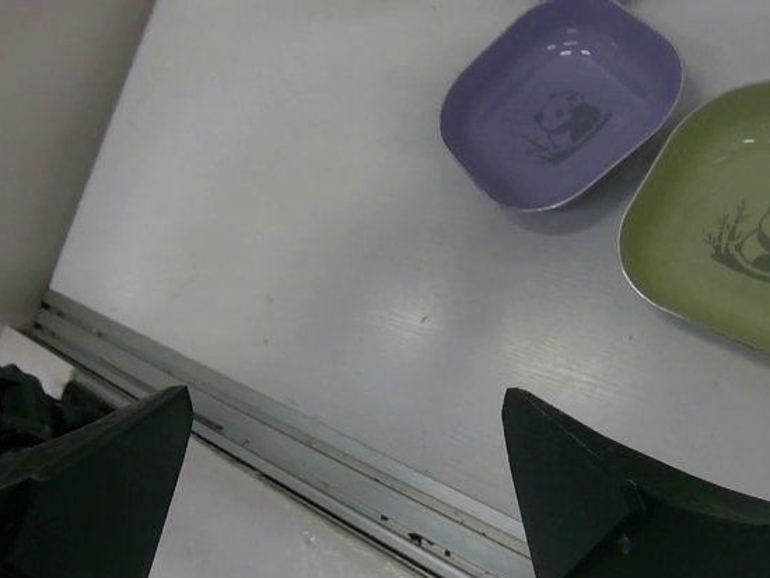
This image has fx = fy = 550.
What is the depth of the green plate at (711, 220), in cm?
32.7
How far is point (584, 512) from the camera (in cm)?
9.5
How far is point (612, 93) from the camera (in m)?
0.38
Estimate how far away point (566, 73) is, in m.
0.40
